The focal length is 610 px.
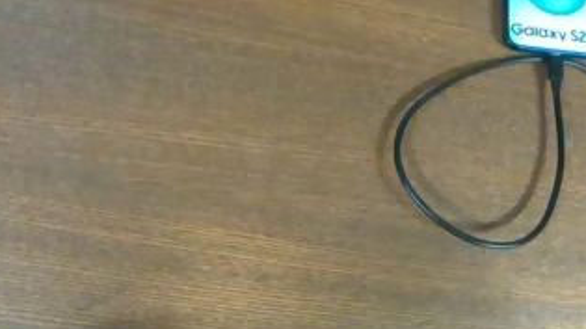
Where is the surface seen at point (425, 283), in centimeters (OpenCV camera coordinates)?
(8.5, 7.6, 37.8)

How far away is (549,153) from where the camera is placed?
403 mm

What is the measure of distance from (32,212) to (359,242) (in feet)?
0.632

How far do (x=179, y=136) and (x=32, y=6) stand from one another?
11.8cm

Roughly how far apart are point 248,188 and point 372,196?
0.079m

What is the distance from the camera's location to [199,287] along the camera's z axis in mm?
366

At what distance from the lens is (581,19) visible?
1.345 ft

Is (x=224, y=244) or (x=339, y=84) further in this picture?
(x=339, y=84)

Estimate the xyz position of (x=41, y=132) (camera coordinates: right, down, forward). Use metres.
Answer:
(-0.145, -0.018, 0.374)

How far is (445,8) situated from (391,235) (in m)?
0.164

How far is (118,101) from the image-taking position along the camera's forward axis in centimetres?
38.2

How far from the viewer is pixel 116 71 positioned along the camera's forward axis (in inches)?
15.17

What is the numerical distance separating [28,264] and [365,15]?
0.257 m

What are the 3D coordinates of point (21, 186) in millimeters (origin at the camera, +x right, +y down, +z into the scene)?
(-154, 13, 368)

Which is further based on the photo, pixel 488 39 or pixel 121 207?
pixel 488 39

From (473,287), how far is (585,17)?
0.208 metres

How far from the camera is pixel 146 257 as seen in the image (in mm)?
367

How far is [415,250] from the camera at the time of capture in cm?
38.2

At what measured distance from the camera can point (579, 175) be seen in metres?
0.402

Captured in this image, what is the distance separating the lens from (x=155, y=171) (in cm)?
37.6

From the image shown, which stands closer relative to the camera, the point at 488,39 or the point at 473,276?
the point at 473,276
